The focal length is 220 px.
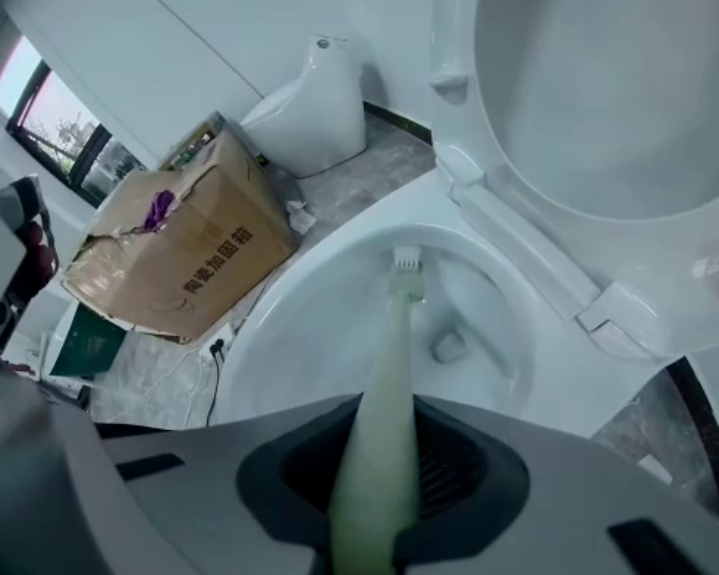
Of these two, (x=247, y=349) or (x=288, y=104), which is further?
(x=288, y=104)

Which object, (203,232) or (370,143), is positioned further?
(370,143)

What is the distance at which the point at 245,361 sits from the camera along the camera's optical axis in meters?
0.297

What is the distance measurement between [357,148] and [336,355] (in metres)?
1.117

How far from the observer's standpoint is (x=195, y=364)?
931 mm

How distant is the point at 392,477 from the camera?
0.064 metres

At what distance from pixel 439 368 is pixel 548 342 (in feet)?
0.906

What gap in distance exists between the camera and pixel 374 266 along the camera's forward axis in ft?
1.134

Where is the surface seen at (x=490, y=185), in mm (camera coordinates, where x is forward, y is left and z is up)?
(202, -140, 113)

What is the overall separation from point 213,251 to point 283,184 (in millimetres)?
735

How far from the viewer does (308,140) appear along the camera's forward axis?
982 mm

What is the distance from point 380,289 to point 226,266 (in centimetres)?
71.0

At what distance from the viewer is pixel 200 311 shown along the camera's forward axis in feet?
2.942

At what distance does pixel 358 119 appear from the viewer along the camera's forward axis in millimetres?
957

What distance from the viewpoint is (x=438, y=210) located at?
0.888 feet

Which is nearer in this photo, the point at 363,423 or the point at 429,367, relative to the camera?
the point at 363,423

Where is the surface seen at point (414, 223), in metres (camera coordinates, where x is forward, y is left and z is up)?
(0.277, -0.070, 0.084)

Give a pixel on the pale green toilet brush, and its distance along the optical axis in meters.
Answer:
(383,420), 0.087 meters
